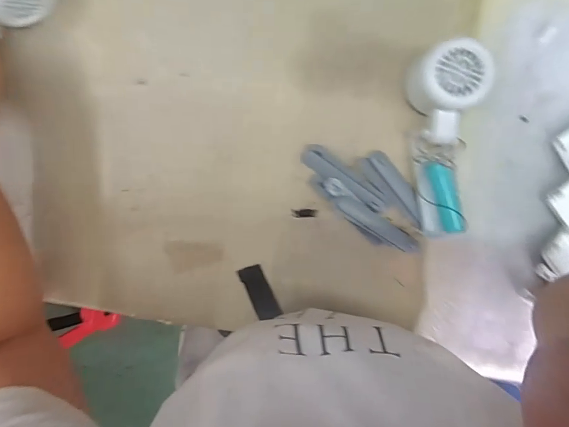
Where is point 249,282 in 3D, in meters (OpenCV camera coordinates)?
(-0.036, 0.071, 0.380)

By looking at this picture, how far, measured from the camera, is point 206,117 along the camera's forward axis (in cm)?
36.0

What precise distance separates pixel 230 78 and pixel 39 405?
305 mm

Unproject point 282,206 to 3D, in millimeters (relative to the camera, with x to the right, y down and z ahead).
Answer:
(-2, -7, 373)

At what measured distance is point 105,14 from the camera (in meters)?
0.34

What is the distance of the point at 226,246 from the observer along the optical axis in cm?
37.6

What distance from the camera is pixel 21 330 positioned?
0.988 feet

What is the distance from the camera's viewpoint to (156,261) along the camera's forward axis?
0.38m

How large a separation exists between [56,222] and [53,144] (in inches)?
3.07

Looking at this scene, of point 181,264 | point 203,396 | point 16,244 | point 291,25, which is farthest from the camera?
point 181,264

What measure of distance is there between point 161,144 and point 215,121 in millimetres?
58

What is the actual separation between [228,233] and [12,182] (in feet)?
0.71

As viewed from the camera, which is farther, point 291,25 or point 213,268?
point 213,268

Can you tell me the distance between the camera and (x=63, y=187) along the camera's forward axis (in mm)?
365

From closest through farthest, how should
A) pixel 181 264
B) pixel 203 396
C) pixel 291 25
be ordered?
pixel 203 396
pixel 291 25
pixel 181 264

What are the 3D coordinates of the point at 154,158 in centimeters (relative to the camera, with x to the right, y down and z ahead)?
(-12.9, -5.5, 36.4)

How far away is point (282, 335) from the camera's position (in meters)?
0.27

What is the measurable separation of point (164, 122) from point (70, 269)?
180 millimetres

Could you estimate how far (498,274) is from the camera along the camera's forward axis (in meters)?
0.38

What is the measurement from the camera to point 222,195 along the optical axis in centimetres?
37.1

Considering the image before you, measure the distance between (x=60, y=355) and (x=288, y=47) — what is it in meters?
0.34

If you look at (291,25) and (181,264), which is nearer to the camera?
(291,25)

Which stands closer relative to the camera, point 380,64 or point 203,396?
point 203,396
